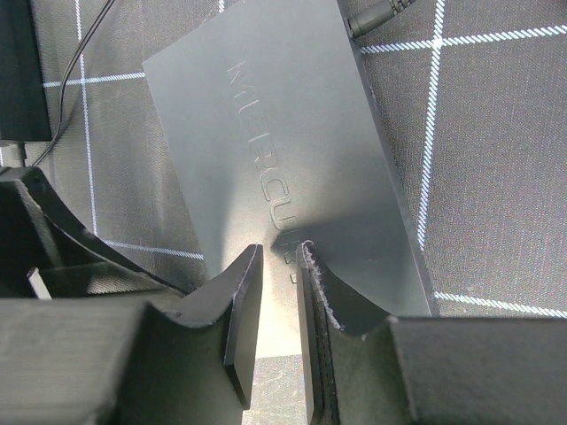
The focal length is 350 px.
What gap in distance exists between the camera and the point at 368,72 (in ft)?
0.501

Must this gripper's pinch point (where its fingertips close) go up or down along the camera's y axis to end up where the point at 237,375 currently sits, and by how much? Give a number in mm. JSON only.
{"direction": "down", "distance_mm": 20}

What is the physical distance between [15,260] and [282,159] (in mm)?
132

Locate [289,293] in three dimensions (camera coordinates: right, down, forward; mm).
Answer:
(2, 37, 158)

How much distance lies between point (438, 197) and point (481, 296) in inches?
1.82

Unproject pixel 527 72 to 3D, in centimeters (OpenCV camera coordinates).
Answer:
(9.2, -5.3, 12.9)

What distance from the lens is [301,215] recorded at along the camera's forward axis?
0.150m

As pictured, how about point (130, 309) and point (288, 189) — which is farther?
point (288, 189)

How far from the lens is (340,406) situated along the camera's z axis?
6.3cm

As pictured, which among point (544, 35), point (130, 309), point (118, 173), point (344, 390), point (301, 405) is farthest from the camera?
point (118, 173)

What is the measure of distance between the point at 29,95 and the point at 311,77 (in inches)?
8.11

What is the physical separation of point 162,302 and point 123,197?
0.259 feet

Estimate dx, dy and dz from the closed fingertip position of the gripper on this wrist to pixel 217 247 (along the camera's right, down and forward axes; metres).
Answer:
(-0.030, -0.001, 0.022)

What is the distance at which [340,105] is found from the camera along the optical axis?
0.136m

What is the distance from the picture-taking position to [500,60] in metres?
0.132

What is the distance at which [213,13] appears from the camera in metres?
0.179

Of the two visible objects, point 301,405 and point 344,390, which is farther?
point 301,405

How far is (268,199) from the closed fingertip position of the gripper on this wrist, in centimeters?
2.5

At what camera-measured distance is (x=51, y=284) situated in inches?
6.94

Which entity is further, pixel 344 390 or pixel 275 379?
pixel 275 379

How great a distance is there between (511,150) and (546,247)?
0.133 feet

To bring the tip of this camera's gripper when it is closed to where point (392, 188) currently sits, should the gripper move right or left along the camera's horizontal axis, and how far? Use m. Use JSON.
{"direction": "right", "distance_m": 0.044}

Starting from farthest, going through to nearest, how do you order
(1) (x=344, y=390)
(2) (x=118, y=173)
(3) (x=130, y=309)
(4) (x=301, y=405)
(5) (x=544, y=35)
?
(2) (x=118, y=173), (4) (x=301, y=405), (5) (x=544, y=35), (1) (x=344, y=390), (3) (x=130, y=309)

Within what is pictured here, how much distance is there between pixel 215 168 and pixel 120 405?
0.139 meters

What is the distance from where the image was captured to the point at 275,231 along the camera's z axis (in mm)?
156

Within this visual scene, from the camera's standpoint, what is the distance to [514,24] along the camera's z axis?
0.129m

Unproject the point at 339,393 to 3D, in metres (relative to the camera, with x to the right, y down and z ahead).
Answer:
(0.010, 0.032, 0.061)
